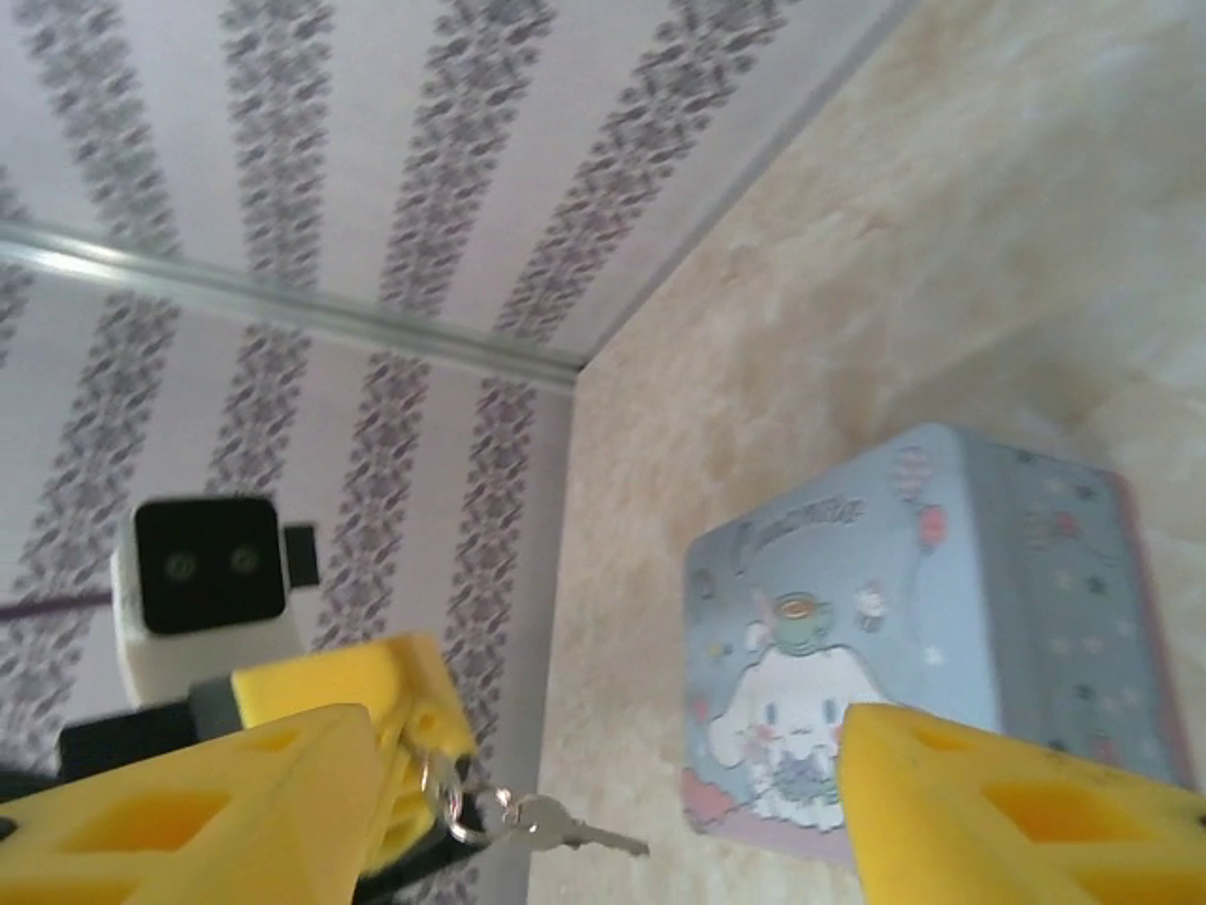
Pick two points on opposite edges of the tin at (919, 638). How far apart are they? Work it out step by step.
True size ≈ 18.2 cm
Endpoints: (687, 694), (1149, 583)
Size in pixels = sqrt((1149 - 687)^2 + (694 - 583)^2) = 475 px
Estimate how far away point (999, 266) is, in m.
0.309
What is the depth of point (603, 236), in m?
0.690
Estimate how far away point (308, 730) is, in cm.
8.2
